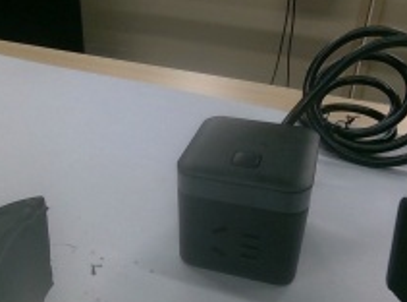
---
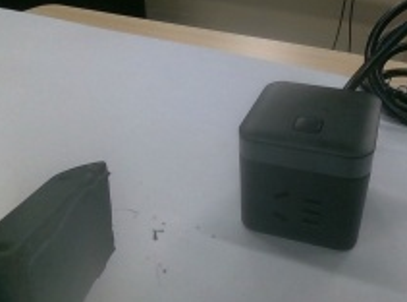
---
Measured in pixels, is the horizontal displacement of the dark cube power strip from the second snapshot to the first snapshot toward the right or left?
Left
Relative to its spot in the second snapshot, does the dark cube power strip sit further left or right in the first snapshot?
Left
